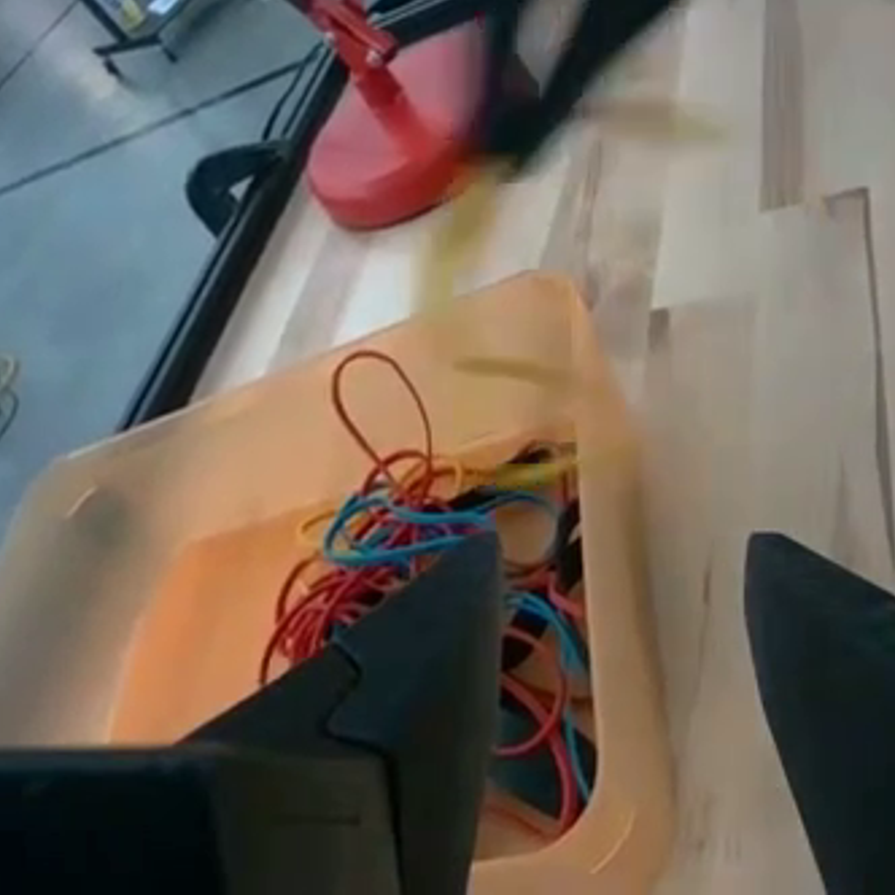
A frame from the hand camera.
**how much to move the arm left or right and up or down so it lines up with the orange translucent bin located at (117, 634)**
The sideways and vertical offset from the gripper's axis to the orange translucent bin located at (117, 634) is 19.8cm left and 16.3cm down.

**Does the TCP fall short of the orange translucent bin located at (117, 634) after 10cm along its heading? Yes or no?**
yes

